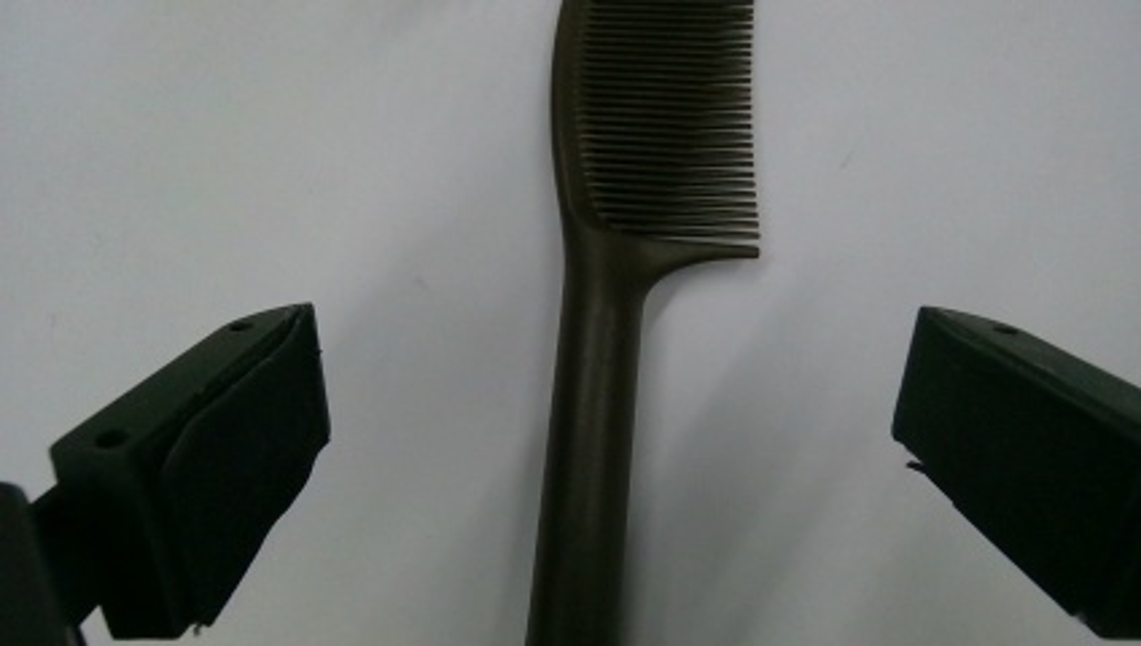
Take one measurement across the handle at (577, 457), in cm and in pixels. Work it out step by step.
True span ≈ 1.8 cm
Opposite edges: (548, 455), (628, 463)
Apparent span = √((628 − 548)² + (463 − 455)²) = 80 px
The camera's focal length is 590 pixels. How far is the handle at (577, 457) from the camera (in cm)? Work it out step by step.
Distance = focal length × true span ÷ apparent span = 590 × 1.8 ÷ 80 = 13.3 cm
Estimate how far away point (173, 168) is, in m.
0.176
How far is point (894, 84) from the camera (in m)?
0.148
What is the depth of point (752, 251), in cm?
13.9
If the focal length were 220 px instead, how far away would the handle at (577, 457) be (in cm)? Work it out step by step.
Distance = focal length × true span ÷ apparent span = 220 × 1.8 ÷ 80 = 5.0 cm
